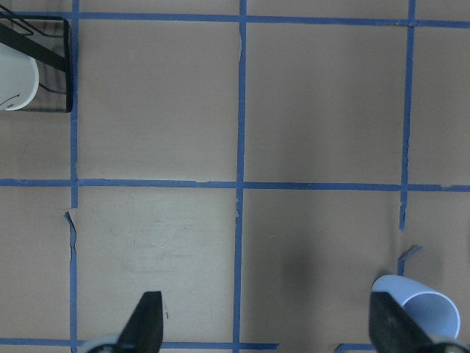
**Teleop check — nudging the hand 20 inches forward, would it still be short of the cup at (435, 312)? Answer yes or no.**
No

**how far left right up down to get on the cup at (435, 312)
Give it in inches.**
That's 9.5 inches to the right and 5.8 inches down.

